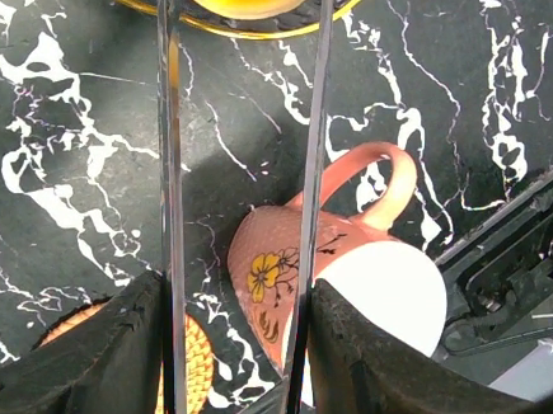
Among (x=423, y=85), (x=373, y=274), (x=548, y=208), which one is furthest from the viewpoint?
(x=548, y=208)

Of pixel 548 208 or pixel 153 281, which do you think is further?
pixel 548 208

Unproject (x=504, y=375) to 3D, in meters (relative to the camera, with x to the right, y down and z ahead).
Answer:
(0.187, 0.139, 0.460)

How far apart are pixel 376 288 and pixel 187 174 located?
0.117 metres

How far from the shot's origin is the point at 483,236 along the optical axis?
399mm

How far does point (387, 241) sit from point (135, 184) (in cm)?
13.0

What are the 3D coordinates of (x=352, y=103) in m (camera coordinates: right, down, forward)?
(0.043, -0.059, 0.319)

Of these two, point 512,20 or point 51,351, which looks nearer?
point 51,351

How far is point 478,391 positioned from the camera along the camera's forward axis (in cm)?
7.4

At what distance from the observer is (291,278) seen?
22.5cm

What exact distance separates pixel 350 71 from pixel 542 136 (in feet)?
0.544

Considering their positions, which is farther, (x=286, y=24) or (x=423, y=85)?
(x=423, y=85)

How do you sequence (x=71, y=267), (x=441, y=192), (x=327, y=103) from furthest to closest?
(x=441, y=192)
(x=327, y=103)
(x=71, y=267)

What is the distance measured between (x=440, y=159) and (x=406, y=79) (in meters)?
0.061

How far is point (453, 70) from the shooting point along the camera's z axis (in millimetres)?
343

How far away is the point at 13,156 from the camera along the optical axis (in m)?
0.248

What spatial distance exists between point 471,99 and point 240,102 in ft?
0.513

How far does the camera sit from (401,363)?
0.086m

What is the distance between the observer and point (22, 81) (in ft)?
0.792

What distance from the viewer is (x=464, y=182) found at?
37.4 centimetres

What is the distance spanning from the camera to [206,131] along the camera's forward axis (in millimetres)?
286

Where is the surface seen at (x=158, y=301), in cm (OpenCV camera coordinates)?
(-2.9, 2.3, 13.3)

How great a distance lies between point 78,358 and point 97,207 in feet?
0.650
